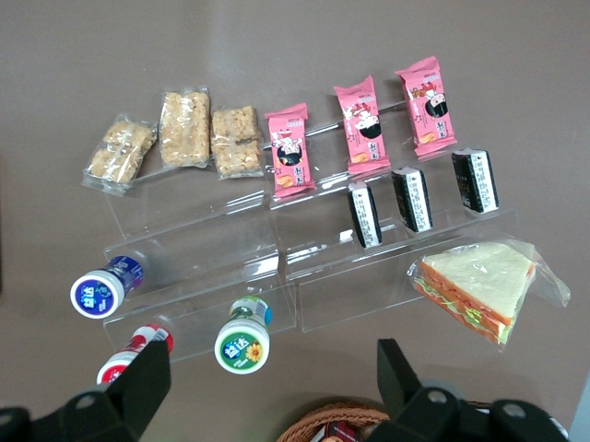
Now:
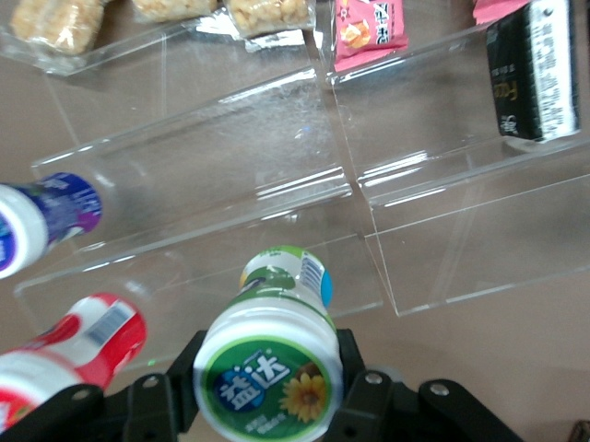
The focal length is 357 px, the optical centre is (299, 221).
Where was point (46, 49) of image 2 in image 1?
[109, 181]
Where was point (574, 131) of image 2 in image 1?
[379, 243]
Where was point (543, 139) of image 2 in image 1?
[366, 247]
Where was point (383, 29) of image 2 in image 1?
[299, 178]
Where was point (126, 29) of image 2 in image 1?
[153, 164]
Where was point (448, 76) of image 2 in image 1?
[344, 191]
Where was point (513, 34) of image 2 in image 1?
[350, 200]
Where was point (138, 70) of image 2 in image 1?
[160, 186]
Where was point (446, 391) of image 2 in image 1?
on the gripper
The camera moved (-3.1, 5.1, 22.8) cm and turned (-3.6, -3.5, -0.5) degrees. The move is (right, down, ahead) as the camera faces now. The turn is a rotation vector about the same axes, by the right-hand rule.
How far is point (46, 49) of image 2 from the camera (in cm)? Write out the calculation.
In image 1: (109, 181)
Lens distortion: small
Without the rotation = (109, 181) rotated by (3.6, 3.5, 0.5) degrees = (135, 158)
Parallax in y = 158 - 49 = 109 px
Pixels from centre = 158 - 221 = -63 px
Depth = (focal length · move down - pixels from centre · move ahead) / parallax = (357 · 5.1 - (-63) · 22.8) / 109 = (1820.7 - (-1436.4)) / 109 = 3257.1 / 109 = 29.9 cm
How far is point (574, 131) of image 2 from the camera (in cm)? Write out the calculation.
In image 1: (379, 243)
Lens distortion: small
Without the rotation = (379, 243) rotated by (3.6, 3.5, 0.5) degrees = (402, 222)
Parallax in x = 402 - 574 = -172 px
Pixels from centre = 402 - 299 = 103 px
Depth = (focal length · move right - pixels from centre · move ahead) / parallax = (357 · (-3.1) - 103 · 22.8) / (-172) = (-1106.7 - 2348.4) / (-172) = -3455.1 / (-172) = 20.1 cm
